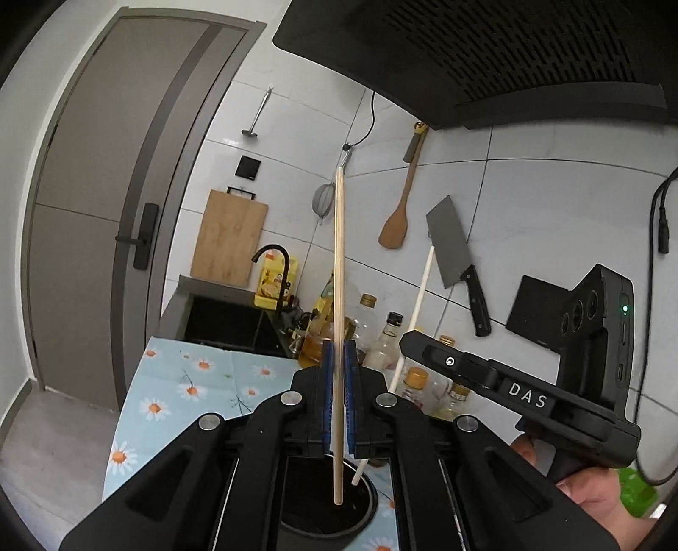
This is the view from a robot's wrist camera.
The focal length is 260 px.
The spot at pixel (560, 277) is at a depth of 11.1 inches.
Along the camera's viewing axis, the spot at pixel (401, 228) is 24.6 inches out.
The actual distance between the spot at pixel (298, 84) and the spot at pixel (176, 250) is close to 35.5 inches.
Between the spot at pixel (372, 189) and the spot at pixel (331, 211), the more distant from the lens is the spot at pixel (331, 211).
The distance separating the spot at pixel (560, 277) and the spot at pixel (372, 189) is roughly 25.1 inches.
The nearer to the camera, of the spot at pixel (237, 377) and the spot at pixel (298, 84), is the spot at pixel (237, 377).
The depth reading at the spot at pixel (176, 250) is 36.4 inches.
